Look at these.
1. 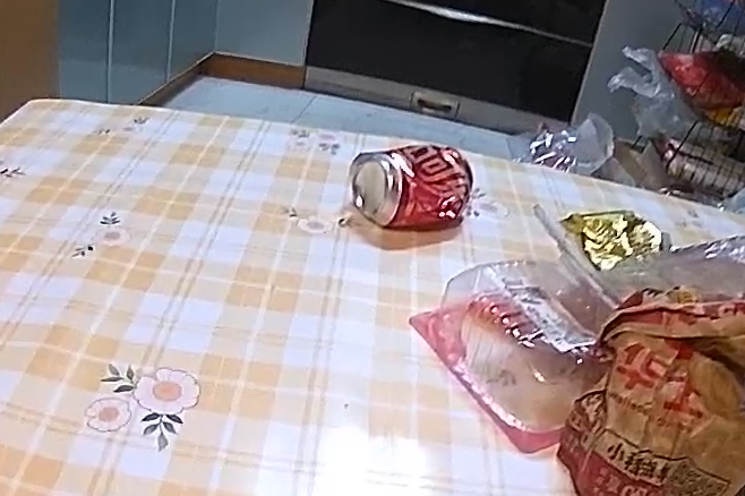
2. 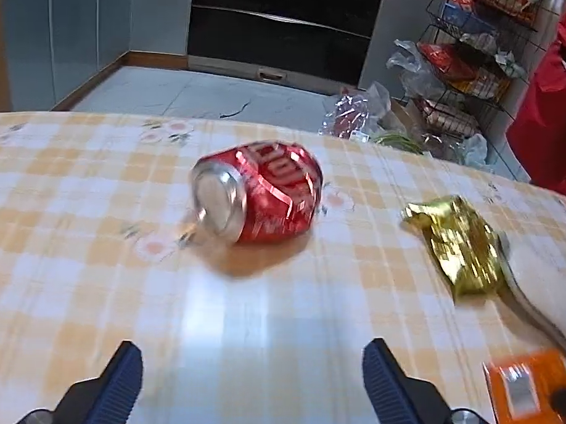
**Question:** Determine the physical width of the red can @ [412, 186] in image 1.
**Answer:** 4.2 in.

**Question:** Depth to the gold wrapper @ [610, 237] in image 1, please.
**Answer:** 24.3 in.

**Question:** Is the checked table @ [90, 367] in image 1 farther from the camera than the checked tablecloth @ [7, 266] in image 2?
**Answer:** Yes.

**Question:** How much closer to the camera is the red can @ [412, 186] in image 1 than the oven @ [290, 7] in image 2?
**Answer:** 39.1 in.

